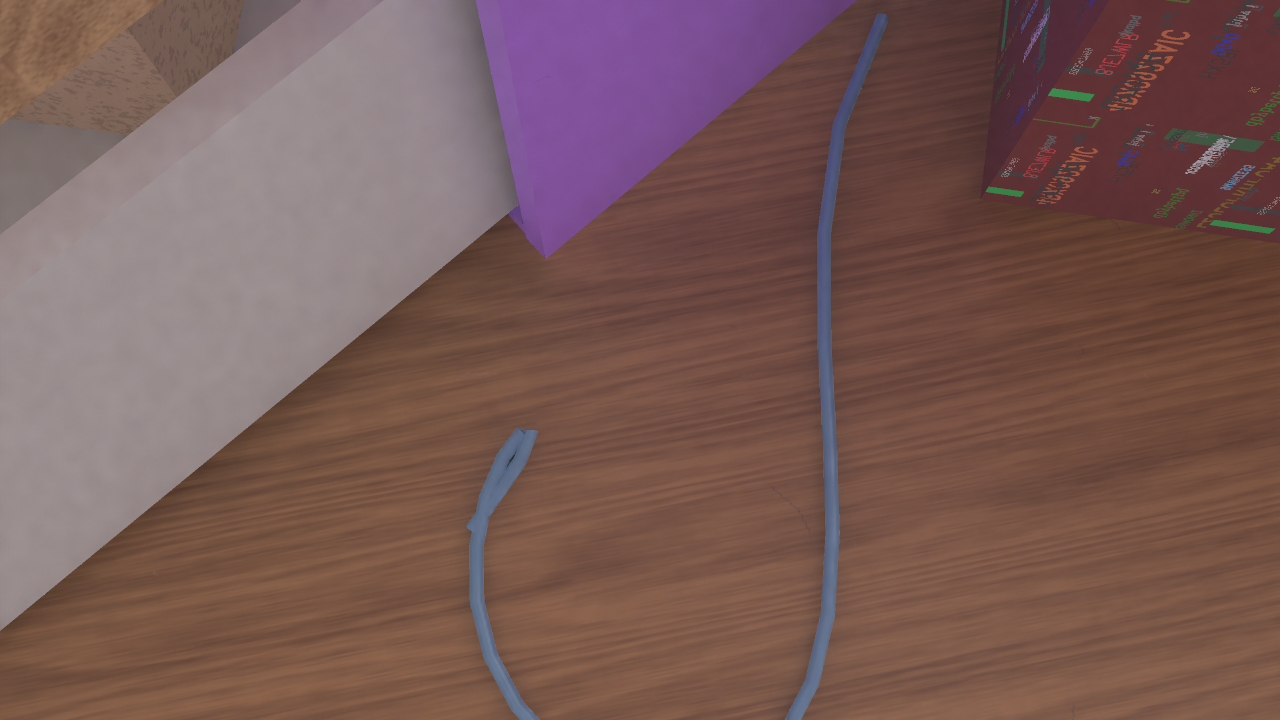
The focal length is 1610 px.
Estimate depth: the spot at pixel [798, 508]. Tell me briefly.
Roughly 356 millimetres.
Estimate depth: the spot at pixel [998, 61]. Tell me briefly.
Roughly 375 millimetres.
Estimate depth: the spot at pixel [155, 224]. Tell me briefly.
Roughly 245 millimetres.
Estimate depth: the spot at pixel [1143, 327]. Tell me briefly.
Roughly 365 millimetres.
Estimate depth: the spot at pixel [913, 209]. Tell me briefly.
Roughly 372 millimetres.
